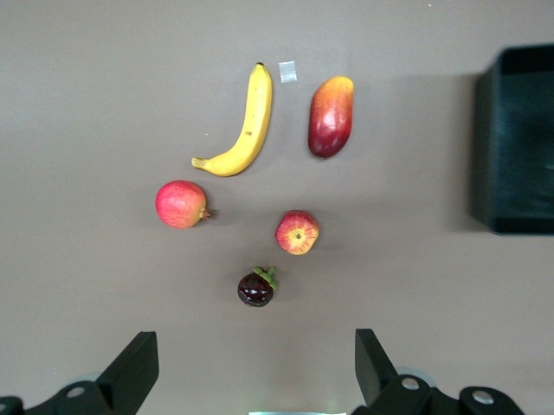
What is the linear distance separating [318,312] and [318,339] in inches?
2.20

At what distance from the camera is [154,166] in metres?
0.56

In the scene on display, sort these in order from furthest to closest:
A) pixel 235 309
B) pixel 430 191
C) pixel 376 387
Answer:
pixel 235 309 → pixel 430 191 → pixel 376 387

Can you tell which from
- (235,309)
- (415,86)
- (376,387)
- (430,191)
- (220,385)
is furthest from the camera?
(220,385)

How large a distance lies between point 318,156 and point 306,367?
15.79 inches

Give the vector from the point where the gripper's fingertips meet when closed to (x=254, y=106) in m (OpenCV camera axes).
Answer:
(-0.028, -0.220, 0.340)

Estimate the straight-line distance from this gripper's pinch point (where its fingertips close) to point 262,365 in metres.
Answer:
0.54

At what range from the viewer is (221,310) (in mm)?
622

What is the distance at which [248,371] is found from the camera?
2.133 ft

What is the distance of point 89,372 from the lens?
669mm

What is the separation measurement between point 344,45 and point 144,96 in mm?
324

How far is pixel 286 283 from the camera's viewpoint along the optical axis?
60.2 centimetres

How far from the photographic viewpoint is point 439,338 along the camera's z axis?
0.61 m

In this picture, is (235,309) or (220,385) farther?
(220,385)

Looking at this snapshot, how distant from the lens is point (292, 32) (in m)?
0.51

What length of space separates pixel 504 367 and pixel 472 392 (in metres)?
0.68

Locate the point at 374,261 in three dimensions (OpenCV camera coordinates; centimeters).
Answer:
(16.5, 8.8, 58.5)

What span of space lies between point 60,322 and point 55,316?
0.02 metres

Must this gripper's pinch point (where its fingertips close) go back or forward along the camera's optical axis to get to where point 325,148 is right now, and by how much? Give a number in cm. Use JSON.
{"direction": "forward", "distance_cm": 33.4}

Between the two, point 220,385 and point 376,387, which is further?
point 220,385

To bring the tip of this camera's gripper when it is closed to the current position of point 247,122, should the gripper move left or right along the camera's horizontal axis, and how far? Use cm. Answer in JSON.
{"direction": "left", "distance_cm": 3.9}

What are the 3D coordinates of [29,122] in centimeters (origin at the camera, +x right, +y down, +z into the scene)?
(-41.8, -14.9, 55.6)

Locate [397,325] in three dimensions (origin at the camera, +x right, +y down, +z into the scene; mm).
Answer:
(216, 209, 611)

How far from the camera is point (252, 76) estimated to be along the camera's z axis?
50.2cm

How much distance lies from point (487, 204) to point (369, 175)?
0.18 metres

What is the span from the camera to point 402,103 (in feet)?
1.71

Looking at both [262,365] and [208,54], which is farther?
[262,365]
